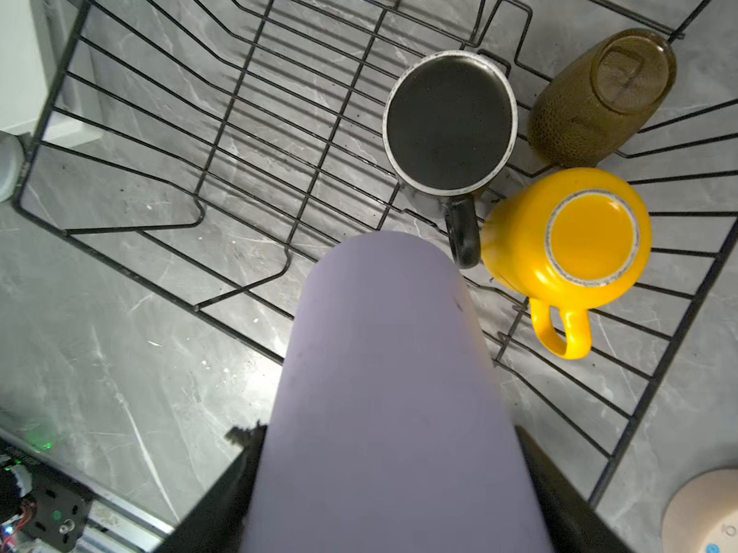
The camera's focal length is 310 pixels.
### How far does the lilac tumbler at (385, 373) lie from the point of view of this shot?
Approx. 74 millimetres

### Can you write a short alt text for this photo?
A gripper's view of a pale purple cup held close to the camera, above a black wire rack with mugs and a brown glass on a grey marbled surface.

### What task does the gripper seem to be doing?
It seems to be placing a cup on a wire rack or picking one up from it.

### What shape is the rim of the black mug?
The rim of the black mug is round.

